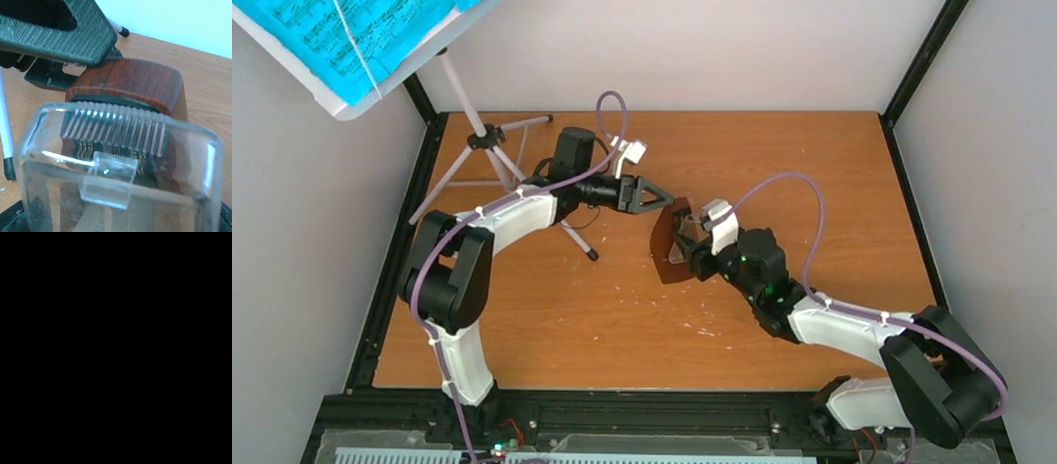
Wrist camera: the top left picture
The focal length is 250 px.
How much distance separates the camera from the surface at x=195, y=135? In mm, please. Number only.
64
I'm wondering how far the surface at x=195, y=135 is from the surface at x=215, y=29. In mm, please. Number only.
496
What is the depth value of the surface at x=98, y=164? In mm, please. Number only.
63
At what distance from the camera does the surface at x=5, y=225 appear? In mm, please. Number only.
69
Depth reading at the surface at x=116, y=100? In mm, please. Number only.
81
